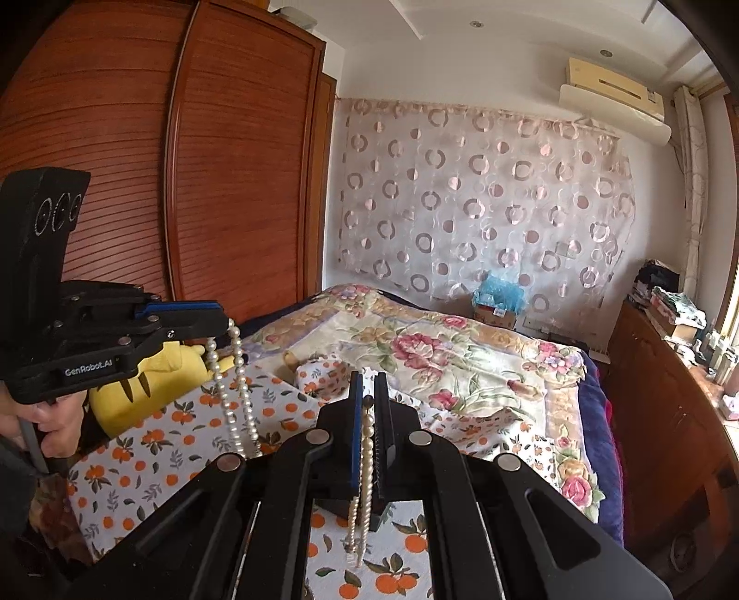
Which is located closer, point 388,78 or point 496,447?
point 496,447

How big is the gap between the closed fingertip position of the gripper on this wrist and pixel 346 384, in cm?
68.1

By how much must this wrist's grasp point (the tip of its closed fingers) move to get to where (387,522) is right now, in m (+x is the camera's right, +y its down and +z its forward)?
(0.023, 0.223, 0.151)

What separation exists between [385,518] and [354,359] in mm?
802

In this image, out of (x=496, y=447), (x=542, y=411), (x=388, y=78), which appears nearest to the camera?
(x=496, y=447)

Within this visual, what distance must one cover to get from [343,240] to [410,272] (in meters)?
0.631

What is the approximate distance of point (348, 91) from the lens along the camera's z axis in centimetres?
185.3

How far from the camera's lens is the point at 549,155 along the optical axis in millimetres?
1402

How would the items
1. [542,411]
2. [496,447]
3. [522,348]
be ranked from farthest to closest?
[522,348] → [542,411] → [496,447]

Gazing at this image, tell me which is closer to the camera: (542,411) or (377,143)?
(542,411)

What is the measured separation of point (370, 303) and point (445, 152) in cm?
123.6

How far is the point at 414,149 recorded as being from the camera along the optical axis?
182.0cm

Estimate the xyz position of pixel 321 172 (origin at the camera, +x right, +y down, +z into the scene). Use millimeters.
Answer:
(-376, -1122, 2088)

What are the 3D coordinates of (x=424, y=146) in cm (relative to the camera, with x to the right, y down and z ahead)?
(41.0, -118.9, 178.2)

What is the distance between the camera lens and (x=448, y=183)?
1.813 meters

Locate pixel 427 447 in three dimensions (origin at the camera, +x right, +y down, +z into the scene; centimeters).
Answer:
(1.7, 3.9, 7.4)

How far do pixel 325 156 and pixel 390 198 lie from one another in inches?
25.84

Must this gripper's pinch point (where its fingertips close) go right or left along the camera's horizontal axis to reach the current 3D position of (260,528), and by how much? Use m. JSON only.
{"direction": "left", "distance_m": 0.023}

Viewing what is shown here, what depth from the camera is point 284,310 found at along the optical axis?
1306 mm

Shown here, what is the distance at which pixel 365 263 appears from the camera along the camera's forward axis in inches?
91.86

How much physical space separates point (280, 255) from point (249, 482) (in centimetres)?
131.1

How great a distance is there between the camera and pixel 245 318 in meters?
1.182

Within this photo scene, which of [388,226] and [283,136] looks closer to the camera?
[283,136]

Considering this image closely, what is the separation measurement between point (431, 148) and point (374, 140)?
458 millimetres

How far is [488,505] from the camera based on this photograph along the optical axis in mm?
61

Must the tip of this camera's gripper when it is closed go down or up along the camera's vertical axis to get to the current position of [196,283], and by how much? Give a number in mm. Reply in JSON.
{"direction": "up", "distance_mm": 139}

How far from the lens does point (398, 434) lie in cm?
8.3
